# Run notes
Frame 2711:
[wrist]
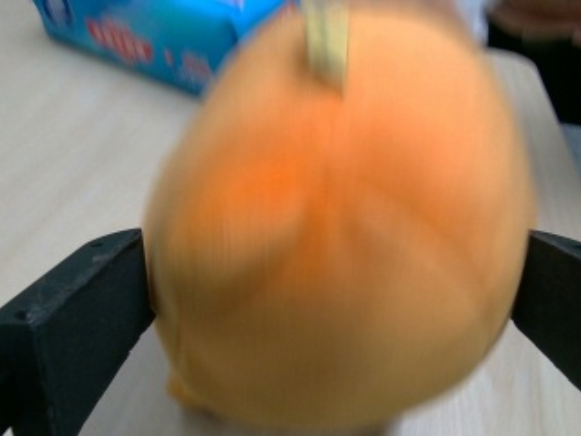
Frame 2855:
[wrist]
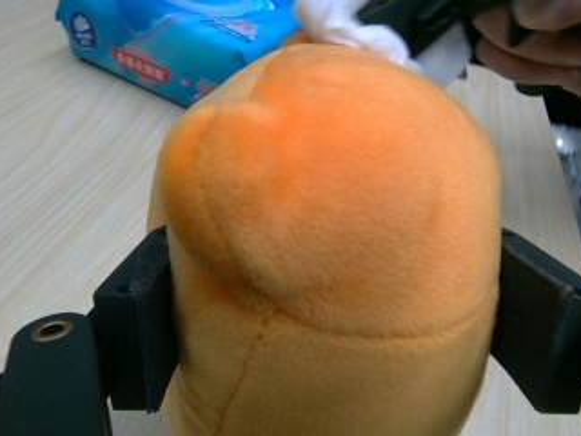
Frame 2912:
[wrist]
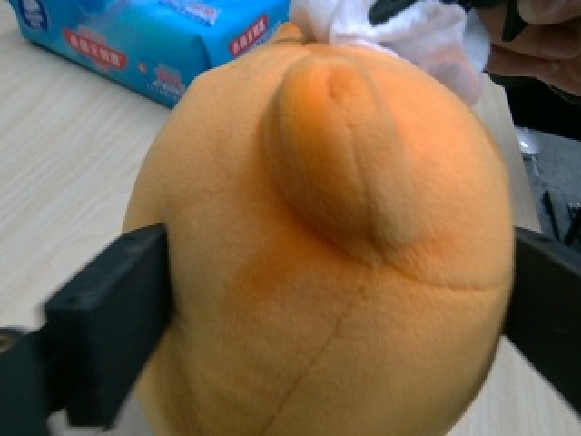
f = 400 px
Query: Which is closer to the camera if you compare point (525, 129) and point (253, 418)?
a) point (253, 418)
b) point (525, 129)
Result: a) point (253, 418)
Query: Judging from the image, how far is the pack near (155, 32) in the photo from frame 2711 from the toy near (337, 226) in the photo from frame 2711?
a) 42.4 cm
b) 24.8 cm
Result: b) 24.8 cm
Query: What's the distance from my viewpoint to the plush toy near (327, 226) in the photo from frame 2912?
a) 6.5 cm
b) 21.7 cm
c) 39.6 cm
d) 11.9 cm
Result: a) 6.5 cm
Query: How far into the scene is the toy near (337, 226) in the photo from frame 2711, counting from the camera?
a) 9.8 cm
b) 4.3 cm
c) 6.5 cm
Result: c) 6.5 cm
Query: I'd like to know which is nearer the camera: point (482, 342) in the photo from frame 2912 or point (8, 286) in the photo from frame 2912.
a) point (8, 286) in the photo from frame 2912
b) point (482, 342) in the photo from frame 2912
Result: b) point (482, 342) in the photo from frame 2912
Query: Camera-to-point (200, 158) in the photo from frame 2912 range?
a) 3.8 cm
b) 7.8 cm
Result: b) 7.8 cm
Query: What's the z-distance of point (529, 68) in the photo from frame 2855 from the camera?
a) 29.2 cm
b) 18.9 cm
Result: b) 18.9 cm
